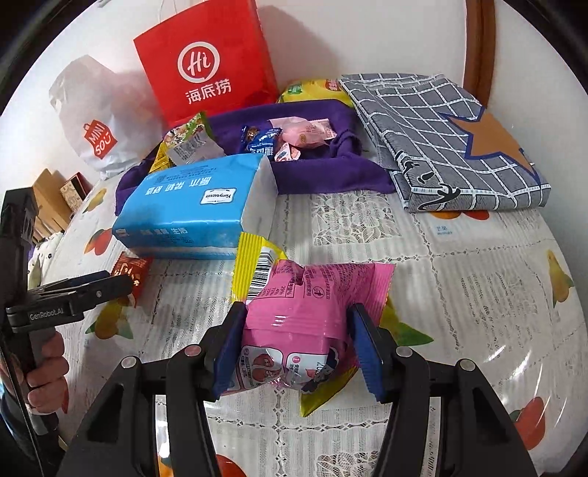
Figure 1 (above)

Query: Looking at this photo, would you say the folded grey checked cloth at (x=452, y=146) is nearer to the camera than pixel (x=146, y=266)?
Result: No.
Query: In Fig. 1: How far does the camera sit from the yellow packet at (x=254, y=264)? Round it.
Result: 13cm.
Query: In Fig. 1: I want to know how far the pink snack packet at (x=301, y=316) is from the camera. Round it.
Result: 9cm.
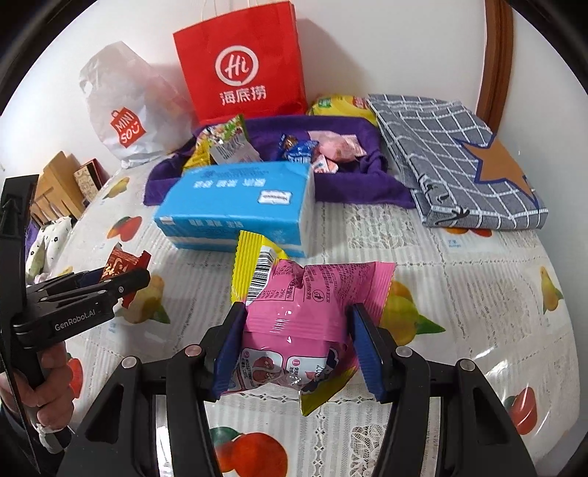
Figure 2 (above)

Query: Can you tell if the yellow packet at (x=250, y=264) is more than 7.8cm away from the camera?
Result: Yes.
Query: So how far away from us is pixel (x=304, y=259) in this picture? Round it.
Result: 22cm.
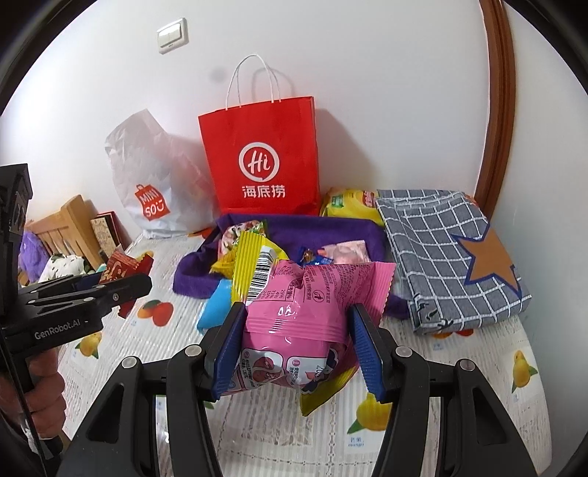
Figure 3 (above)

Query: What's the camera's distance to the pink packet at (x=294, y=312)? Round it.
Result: 10cm.
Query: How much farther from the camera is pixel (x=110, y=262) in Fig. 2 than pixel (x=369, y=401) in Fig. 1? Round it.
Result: 4cm.
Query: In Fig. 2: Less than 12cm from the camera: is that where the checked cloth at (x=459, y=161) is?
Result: No.
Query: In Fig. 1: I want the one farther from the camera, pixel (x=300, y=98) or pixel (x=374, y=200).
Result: Pixel (x=300, y=98).
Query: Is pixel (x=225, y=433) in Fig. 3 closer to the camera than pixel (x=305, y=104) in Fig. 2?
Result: Yes.
